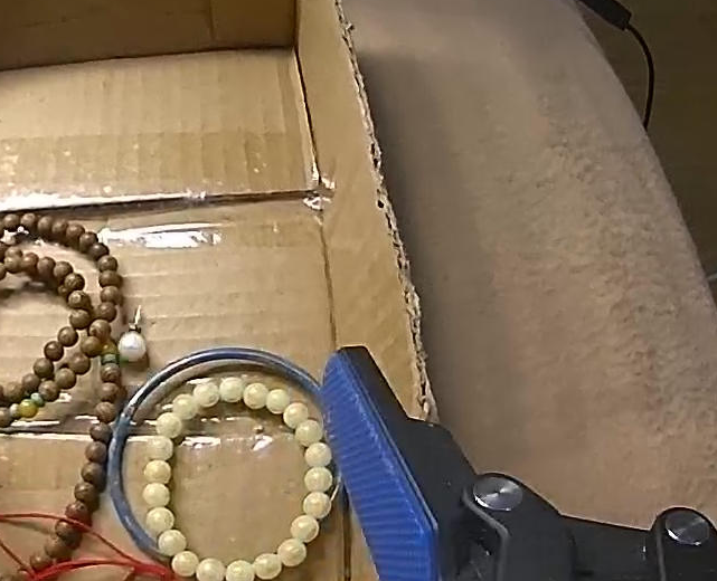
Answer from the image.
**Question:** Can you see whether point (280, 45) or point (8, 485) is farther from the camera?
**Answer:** point (280, 45)

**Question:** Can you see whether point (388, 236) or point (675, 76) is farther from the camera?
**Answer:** point (675, 76)

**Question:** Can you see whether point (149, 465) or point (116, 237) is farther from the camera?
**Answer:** point (116, 237)

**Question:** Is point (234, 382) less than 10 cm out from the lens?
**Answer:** no

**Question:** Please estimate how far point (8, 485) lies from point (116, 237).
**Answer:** 9.4 cm

